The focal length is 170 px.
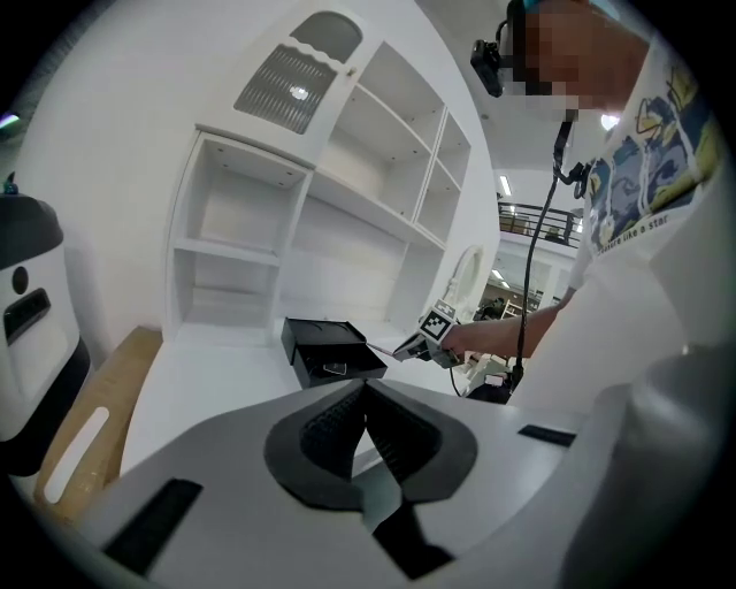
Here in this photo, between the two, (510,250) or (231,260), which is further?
(510,250)

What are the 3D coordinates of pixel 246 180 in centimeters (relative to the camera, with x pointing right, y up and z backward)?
(-37.7, 37.0, -43.1)

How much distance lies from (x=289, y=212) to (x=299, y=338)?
0.34 metres

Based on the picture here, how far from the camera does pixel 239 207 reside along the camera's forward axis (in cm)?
45.5

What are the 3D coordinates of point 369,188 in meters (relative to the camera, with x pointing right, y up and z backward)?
(0.022, 0.470, -0.687)

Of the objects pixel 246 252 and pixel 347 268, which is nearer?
pixel 246 252

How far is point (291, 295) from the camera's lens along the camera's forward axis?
674 millimetres

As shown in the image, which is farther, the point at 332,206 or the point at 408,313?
the point at 408,313

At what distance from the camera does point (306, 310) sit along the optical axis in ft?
2.39

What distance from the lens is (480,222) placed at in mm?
1396

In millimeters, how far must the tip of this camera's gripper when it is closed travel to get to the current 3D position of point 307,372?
291

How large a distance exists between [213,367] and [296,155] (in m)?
0.51

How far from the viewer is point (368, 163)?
63.9 cm

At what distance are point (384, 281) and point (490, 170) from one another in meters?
1.67

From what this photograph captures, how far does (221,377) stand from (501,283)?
218.23 inches

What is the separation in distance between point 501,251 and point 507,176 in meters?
1.83

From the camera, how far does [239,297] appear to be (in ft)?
1.80

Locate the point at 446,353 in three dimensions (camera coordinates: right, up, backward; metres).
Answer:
(0.194, -0.138, -0.376)

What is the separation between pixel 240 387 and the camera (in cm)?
29.5

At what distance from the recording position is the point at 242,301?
55.6 centimetres

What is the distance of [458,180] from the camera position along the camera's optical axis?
71.5 cm

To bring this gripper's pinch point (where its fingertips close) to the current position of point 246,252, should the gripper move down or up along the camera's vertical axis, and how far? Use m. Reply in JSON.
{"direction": "up", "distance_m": 0.158}

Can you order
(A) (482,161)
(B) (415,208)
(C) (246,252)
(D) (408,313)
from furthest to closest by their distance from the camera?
(A) (482,161), (D) (408,313), (B) (415,208), (C) (246,252)

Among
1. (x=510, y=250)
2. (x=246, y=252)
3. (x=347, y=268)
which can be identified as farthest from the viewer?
(x=510, y=250)

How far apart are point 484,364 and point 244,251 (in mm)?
1459

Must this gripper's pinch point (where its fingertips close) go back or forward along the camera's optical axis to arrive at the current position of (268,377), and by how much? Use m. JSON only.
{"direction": "forward", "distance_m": 0.242}

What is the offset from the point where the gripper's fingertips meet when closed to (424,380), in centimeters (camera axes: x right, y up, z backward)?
(20.3, -24.3, -44.3)
